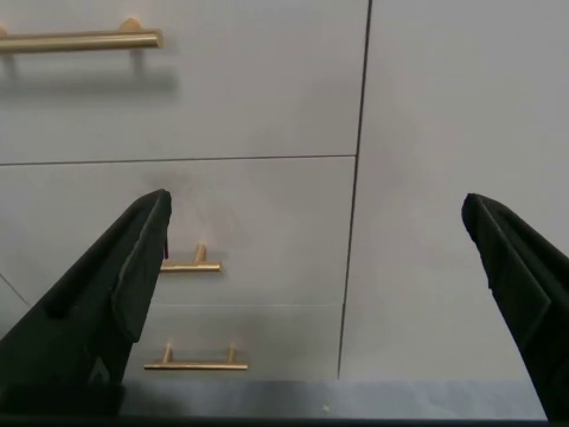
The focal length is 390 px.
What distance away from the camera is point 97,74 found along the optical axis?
267 millimetres

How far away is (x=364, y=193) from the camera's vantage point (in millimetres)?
348

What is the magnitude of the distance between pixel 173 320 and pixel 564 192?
1.520 ft

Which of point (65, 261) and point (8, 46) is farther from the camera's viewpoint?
point (65, 261)

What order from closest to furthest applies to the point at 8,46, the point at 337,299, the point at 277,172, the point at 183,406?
the point at 8,46 < the point at 277,172 < the point at 337,299 < the point at 183,406

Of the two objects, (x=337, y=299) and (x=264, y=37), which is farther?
(x=337, y=299)

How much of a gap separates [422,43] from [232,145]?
0.510ft

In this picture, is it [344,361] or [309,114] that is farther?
[344,361]

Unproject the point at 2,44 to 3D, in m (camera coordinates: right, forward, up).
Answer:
(-0.161, 0.221, 0.097)

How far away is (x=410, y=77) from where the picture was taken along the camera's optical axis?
269mm

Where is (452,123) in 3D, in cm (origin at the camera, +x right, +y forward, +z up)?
(12.9, 29.5, 6.9)

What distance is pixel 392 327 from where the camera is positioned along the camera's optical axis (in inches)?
20.56

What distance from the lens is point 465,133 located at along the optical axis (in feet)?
0.987

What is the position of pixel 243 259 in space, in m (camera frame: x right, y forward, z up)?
(-0.044, 0.416, -0.049)

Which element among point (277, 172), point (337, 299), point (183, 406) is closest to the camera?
point (277, 172)

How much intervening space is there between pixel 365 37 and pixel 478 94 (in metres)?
0.096

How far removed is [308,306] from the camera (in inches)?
19.01

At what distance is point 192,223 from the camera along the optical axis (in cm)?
37.5

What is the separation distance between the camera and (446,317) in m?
0.502

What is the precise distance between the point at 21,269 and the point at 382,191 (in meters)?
0.400

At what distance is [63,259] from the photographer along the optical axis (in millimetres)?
417

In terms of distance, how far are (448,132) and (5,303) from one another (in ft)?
1.777

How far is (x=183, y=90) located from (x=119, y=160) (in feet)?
0.295
